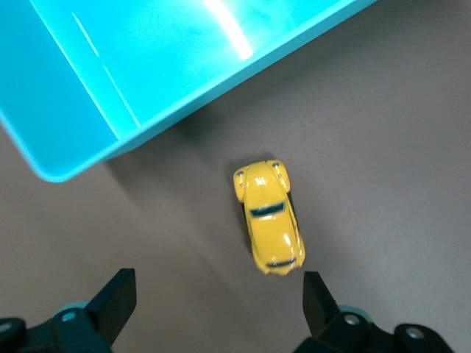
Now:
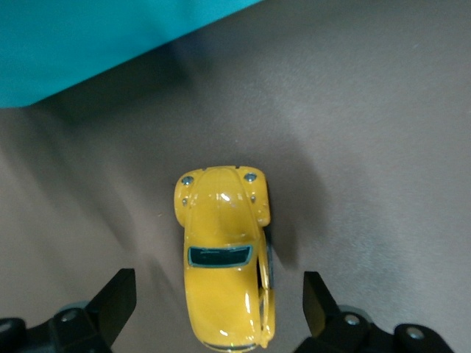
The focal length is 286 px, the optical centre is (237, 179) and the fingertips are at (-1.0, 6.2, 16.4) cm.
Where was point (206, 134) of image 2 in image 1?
[243, 146]
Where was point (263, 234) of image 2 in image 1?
[287, 197]
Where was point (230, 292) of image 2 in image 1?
[277, 228]
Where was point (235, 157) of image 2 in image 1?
[262, 156]
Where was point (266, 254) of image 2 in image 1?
[291, 208]
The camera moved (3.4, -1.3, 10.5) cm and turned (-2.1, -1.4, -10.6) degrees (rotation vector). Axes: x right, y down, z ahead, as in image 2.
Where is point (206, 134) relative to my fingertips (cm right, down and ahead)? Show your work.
Match in image 1: (243, 146)
Lens distortion: small
With the camera's turn undone = (243, 146) rotated by (2.1, 1.4, 10.6) degrees = (257, 138)
Parallax in x = 257 - 206 = 51 px
Pixels from centre = 257 - 237 = 20 px
Depth = (focal length * move right - pixels from centre * move ahead) / parallax = (286 * 3.4 - 20 * 10.5) / 51 = (972.4 - 210) / 51 = 762.4 / 51 = 14.9 cm
Right of the camera = (x - centre x) * depth / focal length = (206 - 237) * 14.9 / 286 = -1.6 cm
Down from the camera = (y - centre y) * depth / focal length = (134 - 179) * 14.9 / 286 = -2.3 cm
From the fingertips = (right, down, depth) - fingertips = (-1.6, -2.3, 14.9) - (-1.0, 6.2, 16.4) = (-0.6, -8.5, -1.5) cm
Is that point where the fingertips would close? no
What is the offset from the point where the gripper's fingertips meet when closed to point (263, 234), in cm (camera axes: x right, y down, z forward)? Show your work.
Match in image 1: (287, 197)
Lens distortion: small
With the camera's turn undone = (287, 197) rotated by (2.1, 1.4, 10.6) degrees = (291, 196)
Parallax in y = 196 - 234 = -38 px
Pixels from centre = 196 - 179 = 17 px
Depth = (focal length * move down - pixels from centre * move ahead) / parallax = (286 * (-1.3) - 17 * 10.5) / (-38) = (-371.8 - 178.5) / (-38) = -550.3 / (-38) = 14.5 cm
Right of the camera = (x - centre x) * depth / focal length = (263 - 237) * 14.5 / 286 = 1.3 cm
Down from the camera = (y - centre y) * depth / focal length = (234 - 179) * 14.5 / 286 = 2.8 cm
From the fingertips = (right, down, depth) - fingertips = (1.3, 2.8, 14.5) - (-1.0, 6.2, 16.4) = (2.3, -3.4, -1.9) cm
Is that point where the fingertips would close? no
